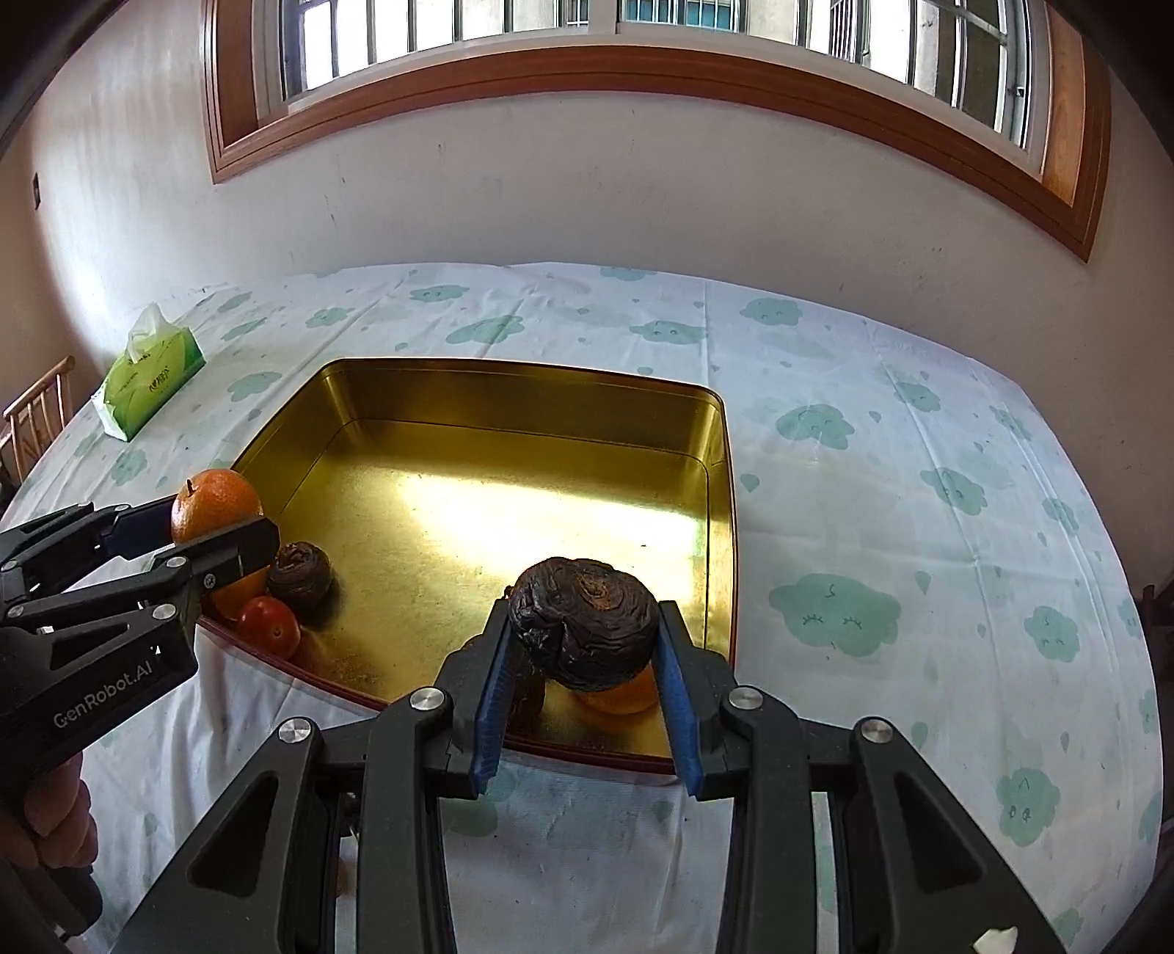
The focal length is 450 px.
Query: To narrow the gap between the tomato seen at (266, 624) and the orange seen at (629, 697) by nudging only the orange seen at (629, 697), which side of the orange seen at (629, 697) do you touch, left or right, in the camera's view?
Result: Right
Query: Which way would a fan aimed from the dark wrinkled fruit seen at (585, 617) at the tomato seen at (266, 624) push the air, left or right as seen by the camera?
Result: Left
